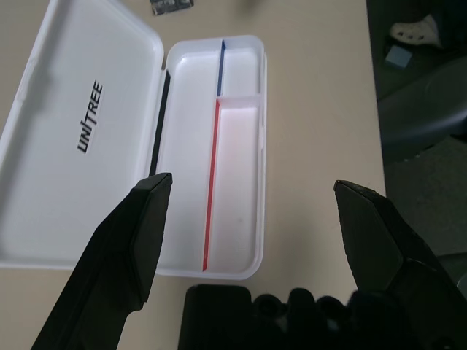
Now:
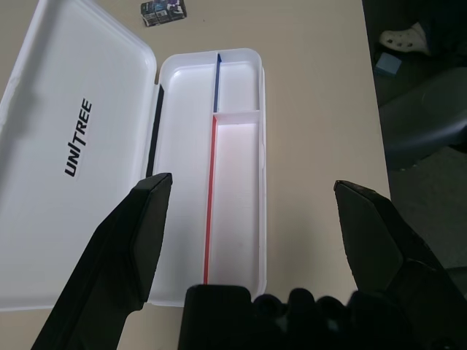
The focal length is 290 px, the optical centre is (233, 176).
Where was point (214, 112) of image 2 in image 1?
[218, 96]
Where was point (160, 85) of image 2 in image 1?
[166, 71]
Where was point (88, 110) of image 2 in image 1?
[99, 92]
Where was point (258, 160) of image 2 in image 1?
[259, 142]
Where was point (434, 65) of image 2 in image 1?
[446, 59]
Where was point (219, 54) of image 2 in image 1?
[223, 41]
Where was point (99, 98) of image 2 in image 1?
[110, 80]
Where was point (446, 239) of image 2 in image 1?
[452, 234]
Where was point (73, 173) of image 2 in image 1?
[85, 150]
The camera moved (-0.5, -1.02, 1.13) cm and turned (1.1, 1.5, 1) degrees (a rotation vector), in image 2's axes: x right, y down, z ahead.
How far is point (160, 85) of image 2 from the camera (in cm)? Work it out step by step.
In image 1: (166, 71)
Lens distortion: small
Corrected for the turn = (166, 71) rotated by (-1.1, -1.5, -1) degrees = (157, 78)
Disparity in y = 78 − 85 = -7 px, too small to triangulate
Depth by eye ≈ 24.2 cm
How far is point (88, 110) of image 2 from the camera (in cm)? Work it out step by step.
In image 1: (99, 92)
Lens distortion: small
Corrected for the turn = (99, 92) rotated by (-1.1, -1.5, -1) degrees = (89, 99)
Disparity in y = 99 − 110 = -11 px
Pixels from centre = 99 − 176 = -77 px
Depth = (focal length × move down − pixels from centre × move ahead) ÷ disparity = (290 × (-1.02) − (-77) × 1.13) ÷ (-11) = (-295.8 − (-87.01)) ÷ (-11) = -208.79 ÷ (-11) = 19.0 cm
